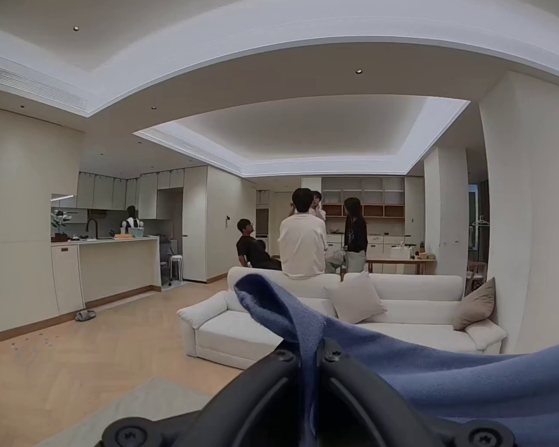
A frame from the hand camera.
Q1. Please estimate how far pixel (198, 149) lies from pixel (404, 30). Report lengths in meters.
A1. 3.8 m

Q2. Can you estimate how far pixel (509, 136) is from pixel (248, 223) in meters?
A2. 3.4 m

Q3. Which would the camera see as farther away: pixel (188, 164) or pixel (259, 223)?
A3. Pixel (259, 223)

Q4. Which is nearer in depth, pixel (391, 146) or pixel (404, 30)?
A4. Pixel (404, 30)

Q5. Find which of pixel (198, 149) and pixel (509, 136) lies farther from the camera.
A5. Pixel (198, 149)

Q6. What distance is pixel (248, 223) from the camera at in meters?
A6. 3.8 m

Q7. What's the straight distance from pixel (259, 223) over to pixel (391, 146) in meters?
A7. 3.9 m

